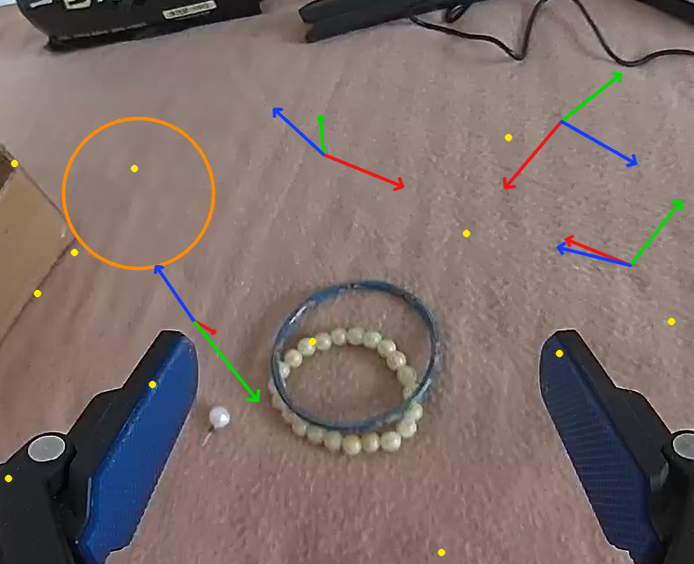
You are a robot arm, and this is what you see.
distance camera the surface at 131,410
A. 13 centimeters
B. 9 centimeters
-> B
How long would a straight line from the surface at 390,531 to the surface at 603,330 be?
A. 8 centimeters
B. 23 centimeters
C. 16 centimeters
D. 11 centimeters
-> D
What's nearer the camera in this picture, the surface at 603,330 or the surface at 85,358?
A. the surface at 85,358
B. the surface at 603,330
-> B
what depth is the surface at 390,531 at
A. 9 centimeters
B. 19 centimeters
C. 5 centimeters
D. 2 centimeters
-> B
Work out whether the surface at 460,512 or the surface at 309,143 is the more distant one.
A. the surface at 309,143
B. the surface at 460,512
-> A
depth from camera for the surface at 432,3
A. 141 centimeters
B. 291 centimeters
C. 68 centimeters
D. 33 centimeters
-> D
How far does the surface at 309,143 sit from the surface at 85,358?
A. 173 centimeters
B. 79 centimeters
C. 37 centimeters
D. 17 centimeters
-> D
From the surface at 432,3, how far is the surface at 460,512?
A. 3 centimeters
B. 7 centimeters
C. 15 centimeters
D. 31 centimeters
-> D
